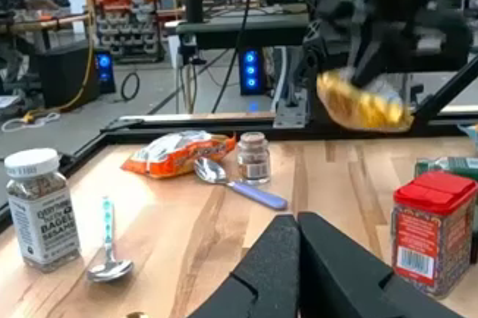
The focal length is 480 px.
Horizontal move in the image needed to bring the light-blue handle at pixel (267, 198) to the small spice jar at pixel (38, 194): left.
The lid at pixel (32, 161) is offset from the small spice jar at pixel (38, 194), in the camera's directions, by 0.3 centimeters to the left, 2.9 centimeters up and 0.5 centimeters back.
